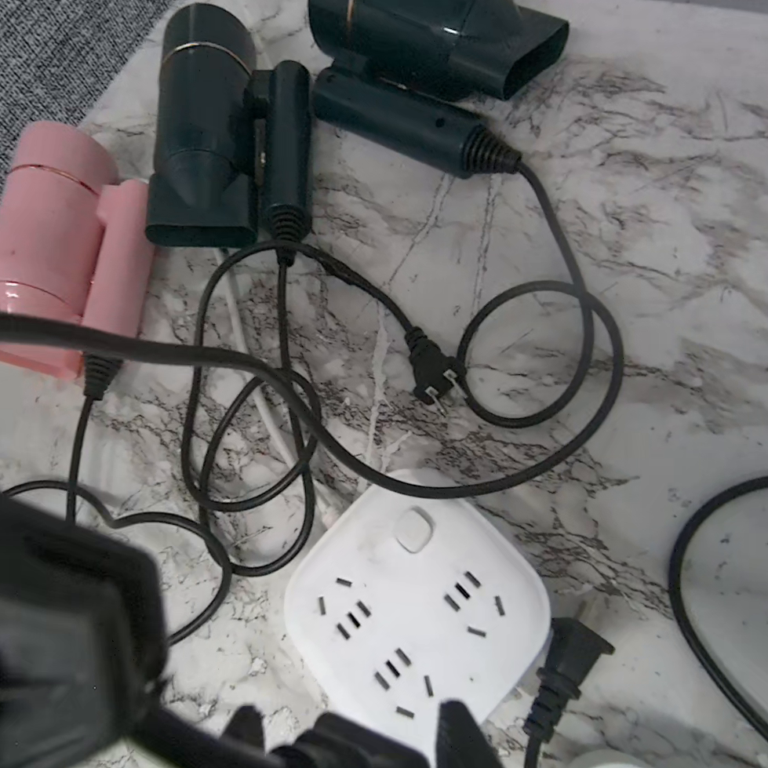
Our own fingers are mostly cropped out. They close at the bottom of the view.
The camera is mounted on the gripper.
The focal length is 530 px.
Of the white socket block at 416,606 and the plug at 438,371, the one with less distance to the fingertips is the white socket block.
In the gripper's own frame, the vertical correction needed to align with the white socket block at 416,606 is 7.4 cm down.
